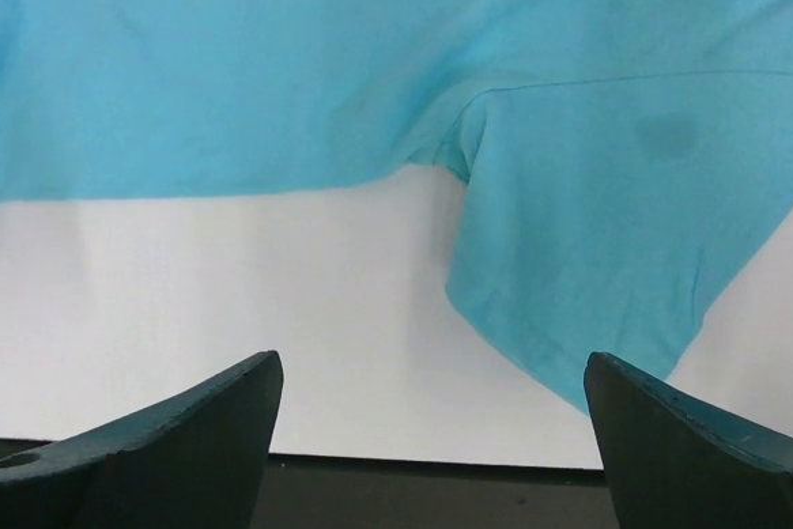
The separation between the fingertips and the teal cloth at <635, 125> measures 0.16 metres.
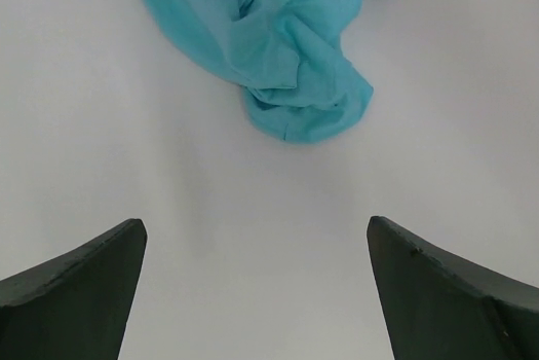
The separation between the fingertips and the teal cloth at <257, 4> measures 0.24 metres.
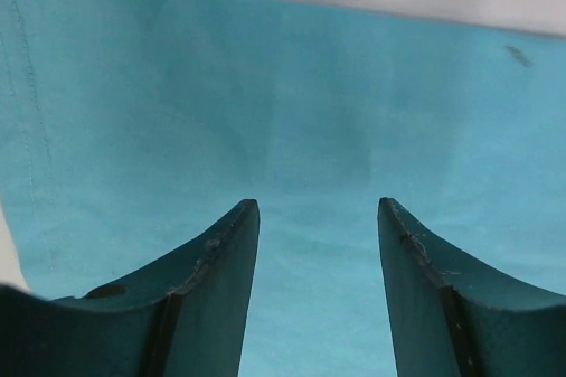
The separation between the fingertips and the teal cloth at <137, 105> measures 0.07 metres.
